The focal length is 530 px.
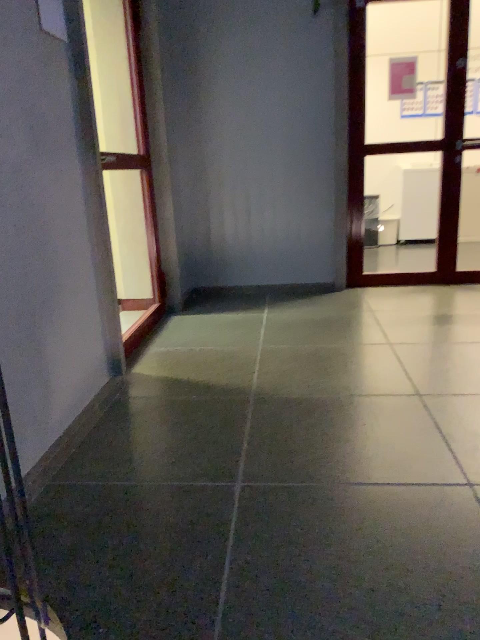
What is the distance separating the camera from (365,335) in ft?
10.3

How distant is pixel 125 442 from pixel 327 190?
8.89 feet

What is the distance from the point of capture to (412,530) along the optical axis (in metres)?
1.46

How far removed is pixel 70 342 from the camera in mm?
2092

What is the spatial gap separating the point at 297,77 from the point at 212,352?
220 cm

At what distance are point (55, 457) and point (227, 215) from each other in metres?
2.70

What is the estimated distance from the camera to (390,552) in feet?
4.54

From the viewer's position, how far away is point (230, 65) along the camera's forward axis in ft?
12.7

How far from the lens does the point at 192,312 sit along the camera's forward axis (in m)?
3.84

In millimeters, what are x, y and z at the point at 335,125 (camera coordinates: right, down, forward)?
(703, -1376, 3877)

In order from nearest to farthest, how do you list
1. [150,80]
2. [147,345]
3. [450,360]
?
[450,360]
[147,345]
[150,80]

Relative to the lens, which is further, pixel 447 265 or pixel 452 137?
pixel 447 265

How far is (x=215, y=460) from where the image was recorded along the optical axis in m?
1.87

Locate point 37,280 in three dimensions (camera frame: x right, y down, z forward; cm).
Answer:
(-70, -11, 183)

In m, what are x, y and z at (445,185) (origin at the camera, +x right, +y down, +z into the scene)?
(1.58, -0.98, 4.07)

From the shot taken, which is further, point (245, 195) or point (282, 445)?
point (245, 195)

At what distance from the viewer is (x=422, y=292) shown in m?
3.99

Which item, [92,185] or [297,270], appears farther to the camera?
[297,270]

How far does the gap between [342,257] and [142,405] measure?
237 centimetres

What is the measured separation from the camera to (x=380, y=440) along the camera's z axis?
194 centimetres

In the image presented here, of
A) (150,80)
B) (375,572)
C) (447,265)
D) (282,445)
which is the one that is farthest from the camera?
(447,265)

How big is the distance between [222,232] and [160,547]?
120 inches

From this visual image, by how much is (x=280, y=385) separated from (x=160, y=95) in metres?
2.55
